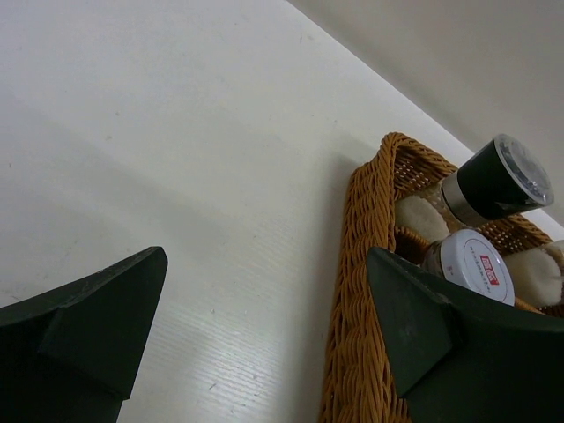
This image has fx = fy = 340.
**Question:** With respect to the gripper, is the wicker tray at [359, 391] located on the left or on the right?
**Answer:** To reach the wicker tray, the hand has to go right.

**Question:** Give the straight-line distance between the white-lidded jar at [464, 259] and the tool tip. Give it in centimetres.
**Answer:** Straight-line range from the fingertips to the white-lidded jar at [464, 259]: 14.6 cm.

